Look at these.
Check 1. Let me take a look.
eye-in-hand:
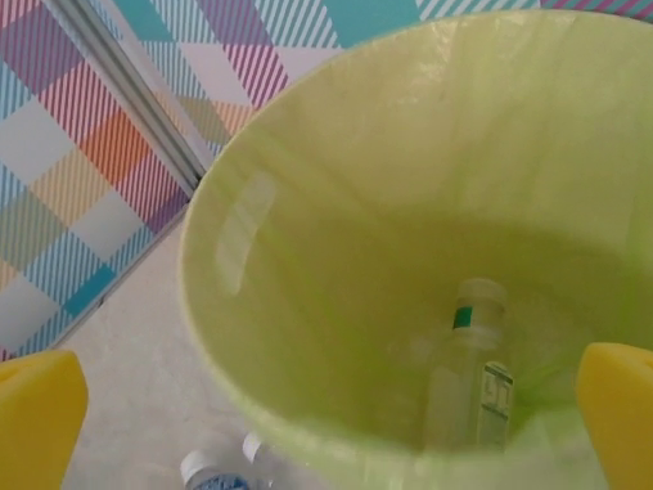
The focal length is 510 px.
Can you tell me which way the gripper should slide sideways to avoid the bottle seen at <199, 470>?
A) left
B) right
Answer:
B
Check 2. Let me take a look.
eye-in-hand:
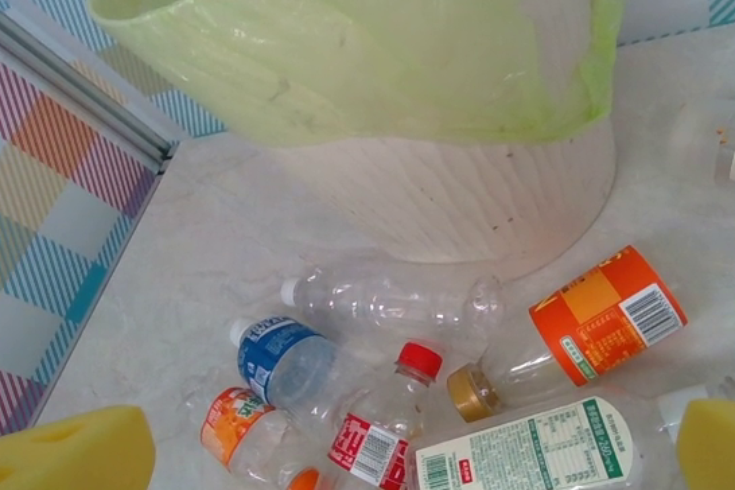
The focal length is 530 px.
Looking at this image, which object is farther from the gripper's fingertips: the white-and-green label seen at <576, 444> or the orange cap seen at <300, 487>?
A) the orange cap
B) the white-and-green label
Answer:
A
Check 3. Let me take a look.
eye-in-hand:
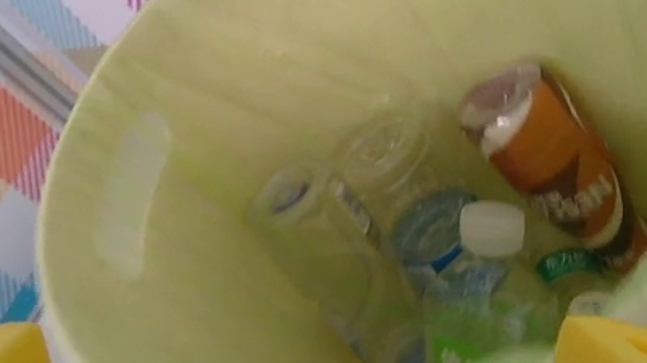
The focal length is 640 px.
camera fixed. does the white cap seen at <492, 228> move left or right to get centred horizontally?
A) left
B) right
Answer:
A
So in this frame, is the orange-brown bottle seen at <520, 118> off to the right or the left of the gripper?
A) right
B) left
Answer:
A
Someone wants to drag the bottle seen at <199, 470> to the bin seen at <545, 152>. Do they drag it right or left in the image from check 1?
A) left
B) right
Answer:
B
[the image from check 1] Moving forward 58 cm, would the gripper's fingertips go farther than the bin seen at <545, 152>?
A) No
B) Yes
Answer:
B
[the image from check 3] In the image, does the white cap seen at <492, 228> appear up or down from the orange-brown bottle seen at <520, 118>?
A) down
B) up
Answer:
A
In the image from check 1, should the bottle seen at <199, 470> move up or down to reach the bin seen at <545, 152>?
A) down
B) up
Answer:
B
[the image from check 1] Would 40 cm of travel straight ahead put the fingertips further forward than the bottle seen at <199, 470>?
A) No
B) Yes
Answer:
B
